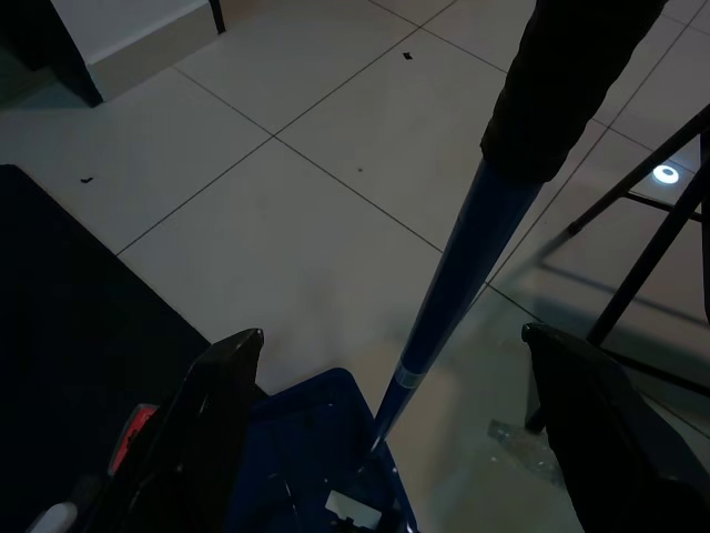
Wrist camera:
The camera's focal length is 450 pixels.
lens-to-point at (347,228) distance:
89.0 cm
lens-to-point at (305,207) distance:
91.2 cm
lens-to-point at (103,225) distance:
88.3 cm
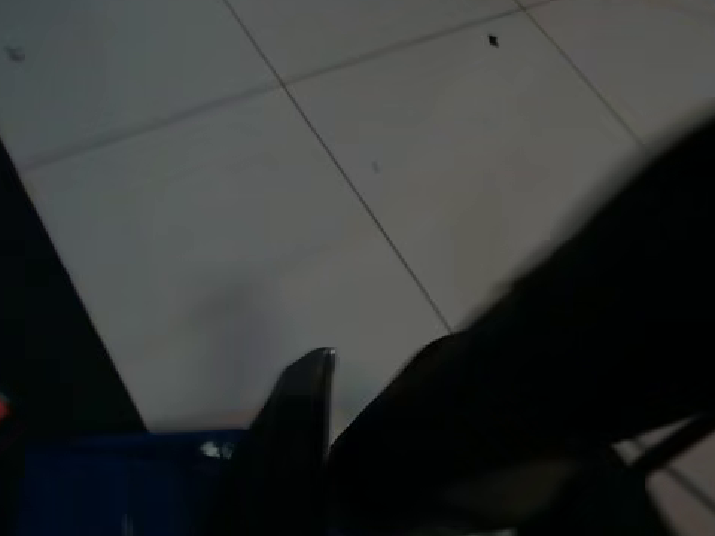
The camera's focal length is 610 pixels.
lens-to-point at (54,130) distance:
86.8 cm
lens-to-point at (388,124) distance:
98.7 cm
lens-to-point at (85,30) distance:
94.8 cm
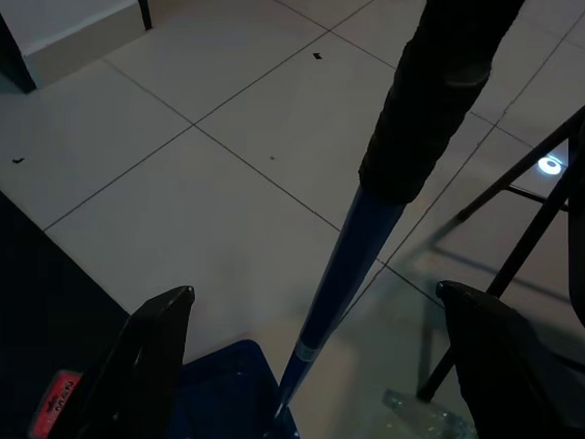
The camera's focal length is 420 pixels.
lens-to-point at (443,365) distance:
70.5 cm
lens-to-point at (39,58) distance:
99.5 cm
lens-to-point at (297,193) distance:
94.1 cm
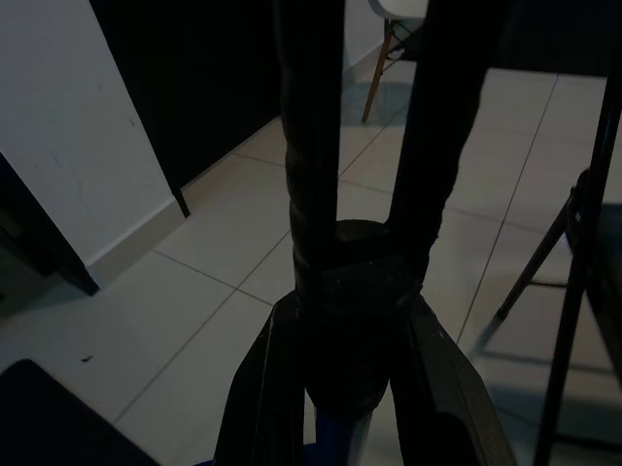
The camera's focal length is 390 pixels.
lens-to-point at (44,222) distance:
97.1 cm
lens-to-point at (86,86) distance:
97.0 cm
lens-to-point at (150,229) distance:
121.6 cm
